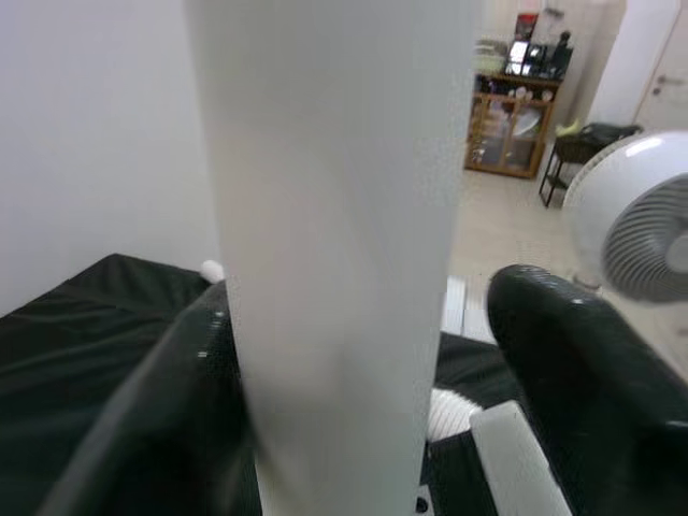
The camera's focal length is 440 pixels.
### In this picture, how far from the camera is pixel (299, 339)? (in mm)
61mm

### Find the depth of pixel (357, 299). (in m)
0.058m

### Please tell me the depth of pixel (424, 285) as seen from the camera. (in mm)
61mm

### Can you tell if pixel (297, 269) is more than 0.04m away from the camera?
Yes

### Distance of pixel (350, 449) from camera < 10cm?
Yes

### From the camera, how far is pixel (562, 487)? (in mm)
76mm

